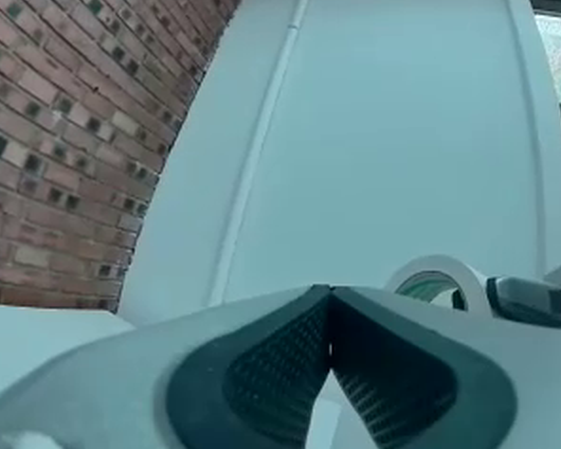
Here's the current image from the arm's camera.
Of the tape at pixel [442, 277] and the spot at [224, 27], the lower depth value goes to the tape at pixel [442, 277].
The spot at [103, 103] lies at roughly 78.3 centimetres from the camera.
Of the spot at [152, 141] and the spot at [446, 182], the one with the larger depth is the spot at [152, 141].
